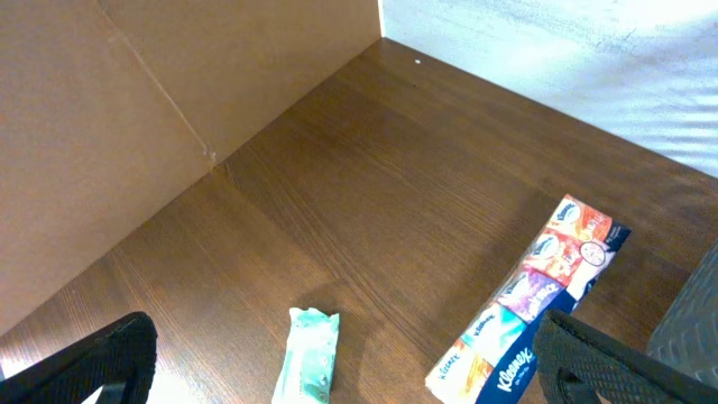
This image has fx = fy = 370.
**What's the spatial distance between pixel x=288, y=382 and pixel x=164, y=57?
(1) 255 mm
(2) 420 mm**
2

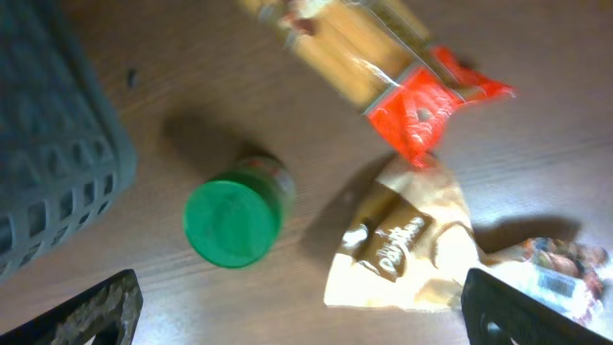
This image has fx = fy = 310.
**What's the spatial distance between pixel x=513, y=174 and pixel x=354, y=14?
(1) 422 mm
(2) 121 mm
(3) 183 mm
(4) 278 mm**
3

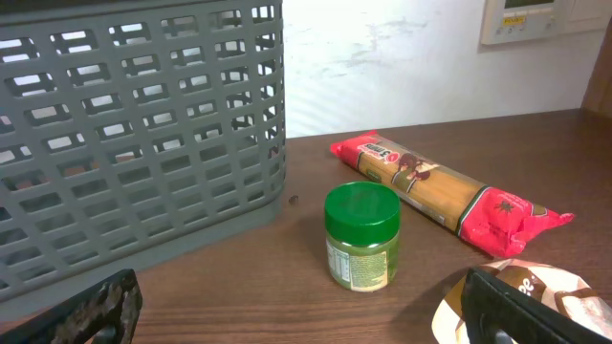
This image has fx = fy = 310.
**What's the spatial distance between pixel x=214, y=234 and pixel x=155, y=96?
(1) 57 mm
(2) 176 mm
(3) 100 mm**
2

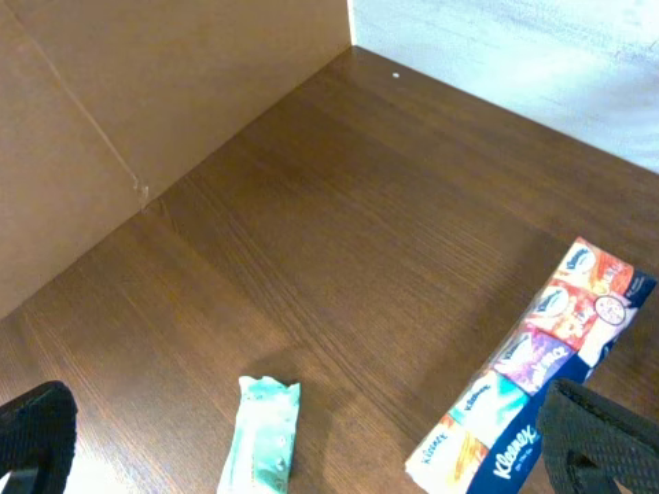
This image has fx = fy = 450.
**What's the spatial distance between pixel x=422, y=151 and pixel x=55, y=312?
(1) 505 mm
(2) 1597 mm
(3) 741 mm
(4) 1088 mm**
1

